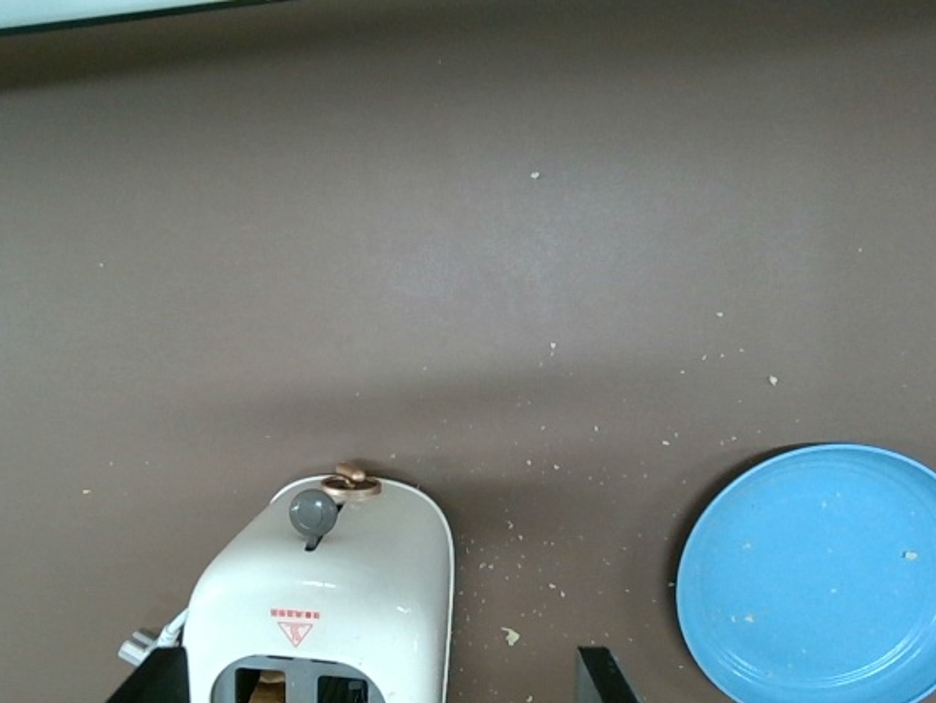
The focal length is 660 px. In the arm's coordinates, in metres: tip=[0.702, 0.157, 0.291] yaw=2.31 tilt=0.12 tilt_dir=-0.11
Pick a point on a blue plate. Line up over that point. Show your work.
Blue plate: pixel (820, 578)
Where the gripper would land: (449, 430)
Gap right in the image ≈ 0.255 m
Gap up in the image ≈ -0.105 m
Image right, in the arm's axes = (cos(yaw), sin(yaw)) = (cos(2.31), sin(2.31)) = (-0.674, 0.739)
Image up, in the arm's axes = (-sin(yaw), cos(yaw)) = (-0.739, -0.674)
Move = gap right × image right + gap up × image up = 0.255 × (-0.674, 0.739) + (-0.105) × (-0.739, -0.674) = (-0.094, 0.259) m
Target = tip + move = (0.702, 0.157) + (-0.094, 0.259) = (0.608, 0.416) m
Length of the move = √((-0.094)² + 0.259²) = 0.276 m
Lined up before moving (within 0.02 m)? 0.276 ≥ 0.02, so no
